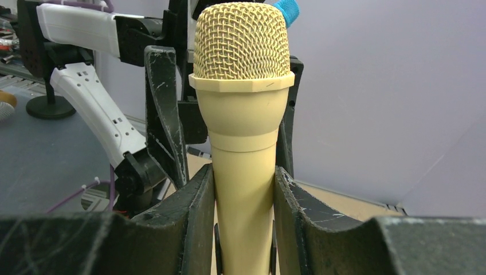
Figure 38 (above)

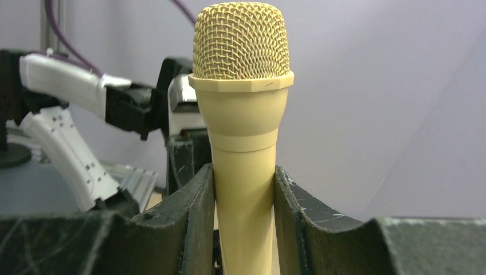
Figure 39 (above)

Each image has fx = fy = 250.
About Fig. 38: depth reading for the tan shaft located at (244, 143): 0.117 meters
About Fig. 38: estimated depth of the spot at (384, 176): 0.797 meters
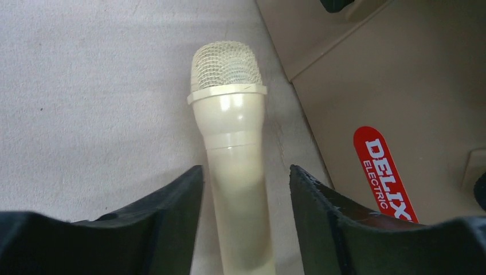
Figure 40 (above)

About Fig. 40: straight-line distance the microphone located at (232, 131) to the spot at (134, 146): 0.083 meters
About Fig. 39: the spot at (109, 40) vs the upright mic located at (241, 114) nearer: The upright mic located at (241, 114)
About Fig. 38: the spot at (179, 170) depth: 0.194 meters
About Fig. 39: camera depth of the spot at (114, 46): 0.624 meters
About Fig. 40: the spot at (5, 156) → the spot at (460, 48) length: 0.235 meters
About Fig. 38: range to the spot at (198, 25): 0.107 meters
